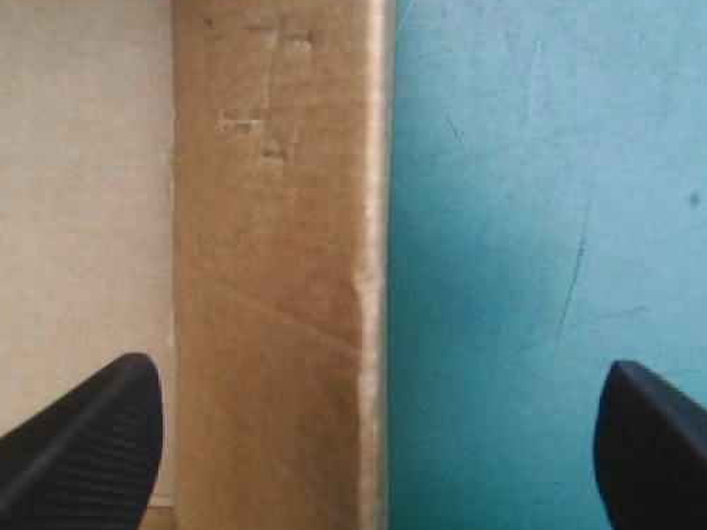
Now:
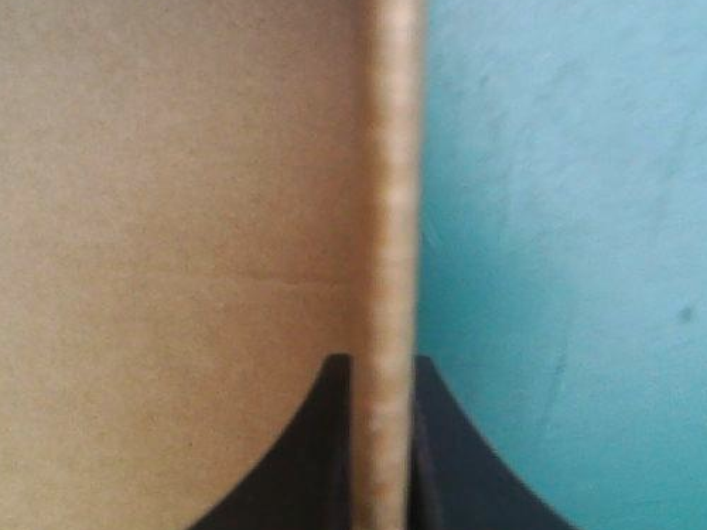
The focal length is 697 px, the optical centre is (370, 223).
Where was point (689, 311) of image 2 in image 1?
[697, 197]
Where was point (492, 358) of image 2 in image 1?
[519, 247]
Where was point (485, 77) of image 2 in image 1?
out of view
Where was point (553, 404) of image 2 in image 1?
[576, 289]
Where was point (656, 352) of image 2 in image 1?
[668, 236]
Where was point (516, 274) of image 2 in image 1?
[538, 170]
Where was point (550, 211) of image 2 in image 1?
[566, 111]
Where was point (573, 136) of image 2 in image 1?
[583, 44]
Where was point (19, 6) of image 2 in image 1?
out of view
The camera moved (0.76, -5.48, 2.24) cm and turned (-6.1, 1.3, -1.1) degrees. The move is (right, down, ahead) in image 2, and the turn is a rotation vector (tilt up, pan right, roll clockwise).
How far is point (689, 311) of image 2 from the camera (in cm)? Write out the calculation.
Same point in image 1: (697, 197)
Lens distortion: small
With the camera's turn undone = (697, 197) rotated by (6.1, -1.3, 1.1) degrees = (682, 129)
Disparity in y = 129 - 311 = -182 px
Pixels from centre = 129 - 223 = -94 px
Depth = (focal length × move down - pixels from centre × move ahead) / disparity = (697 × (-5.48) - (-94) × 2.24) / (-182) = (-3819.56 - (-210.56)) / (-182) = -3609 / (-182) = 19.8 cm
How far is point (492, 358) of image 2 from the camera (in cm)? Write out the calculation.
Same point in image 1: (519, 247)
Lens distortion: small
With the camera's turn undone = (519, 247) rotated by (6.1, -1.3, 1.1) degrees = (503, 175)
Disparity in y = 175 - 358 = -183 px
Pixels from centre = 175 - 223 = -48 px
Depth = (focal length × move down - pixels from centre × move ahead) / disparity = (697 × (-5.48) - (-48) × 2.24) / (-183) = (-3819.56 - (-107.52)) / (-183) = -3712.04 / (-183) = 20.3 cm
